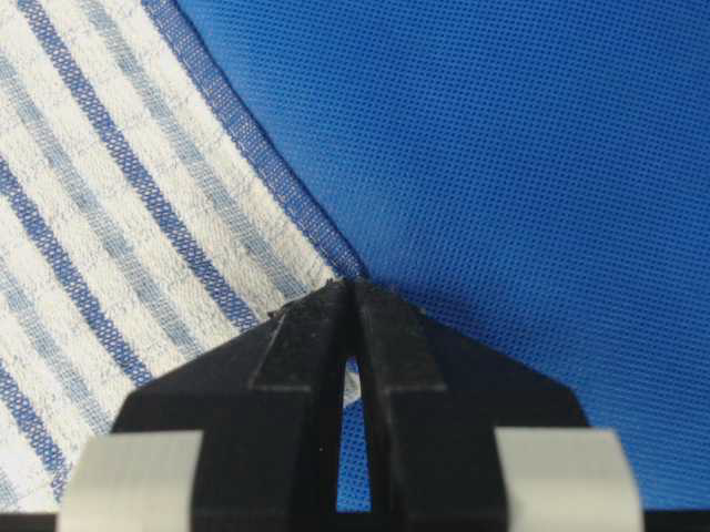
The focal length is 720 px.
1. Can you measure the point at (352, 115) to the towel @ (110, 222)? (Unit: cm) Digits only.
6.0
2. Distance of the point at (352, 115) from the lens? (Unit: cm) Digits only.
15.8
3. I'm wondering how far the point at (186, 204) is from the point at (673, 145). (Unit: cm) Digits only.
10.8
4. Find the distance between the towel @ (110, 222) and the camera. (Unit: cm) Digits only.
16.3
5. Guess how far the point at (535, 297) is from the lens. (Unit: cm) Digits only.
15.5
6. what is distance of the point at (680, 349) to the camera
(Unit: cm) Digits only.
15.3
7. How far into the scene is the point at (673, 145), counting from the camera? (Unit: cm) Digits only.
15.5
